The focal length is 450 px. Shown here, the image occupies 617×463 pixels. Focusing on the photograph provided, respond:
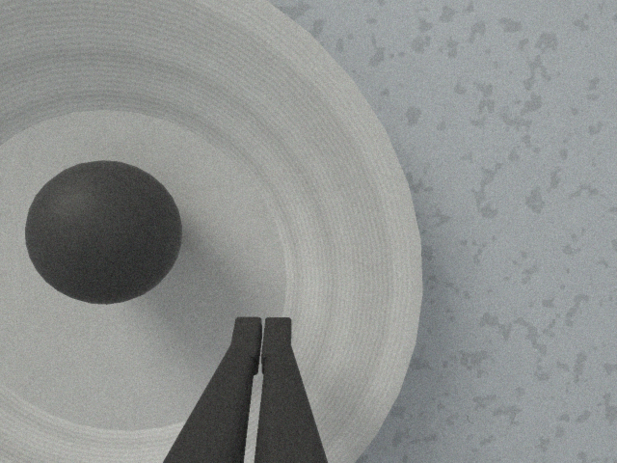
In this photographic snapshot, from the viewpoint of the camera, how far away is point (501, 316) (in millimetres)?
164

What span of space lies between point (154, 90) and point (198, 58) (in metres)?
0.017

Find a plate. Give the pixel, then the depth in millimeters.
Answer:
(247, 202), 147 millimeters

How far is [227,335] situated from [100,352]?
0.142 ft

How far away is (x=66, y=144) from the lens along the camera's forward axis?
0.461 ft

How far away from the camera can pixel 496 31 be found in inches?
5.66

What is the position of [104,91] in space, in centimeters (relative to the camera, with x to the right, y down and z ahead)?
(-6.1, -4.2, 13.6)

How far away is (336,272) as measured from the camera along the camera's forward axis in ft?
0.479

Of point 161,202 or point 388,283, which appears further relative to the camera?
point 388,283

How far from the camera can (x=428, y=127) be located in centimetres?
14.9

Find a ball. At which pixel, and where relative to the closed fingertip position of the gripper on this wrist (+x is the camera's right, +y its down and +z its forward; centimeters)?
[103, 231], offset (-3.7, -2.6, -1.6)

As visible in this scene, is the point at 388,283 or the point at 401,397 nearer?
the point at 388,283

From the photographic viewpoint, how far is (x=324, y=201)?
0.461 ft

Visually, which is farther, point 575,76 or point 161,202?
point 575,76

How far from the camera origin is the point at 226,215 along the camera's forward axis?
0.147 meters

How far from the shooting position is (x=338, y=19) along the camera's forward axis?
141mm

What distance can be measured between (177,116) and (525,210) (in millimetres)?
120

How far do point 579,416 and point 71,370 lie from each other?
18.8cm

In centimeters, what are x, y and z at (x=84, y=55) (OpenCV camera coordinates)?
(-6.4, -5.1, 13.0)
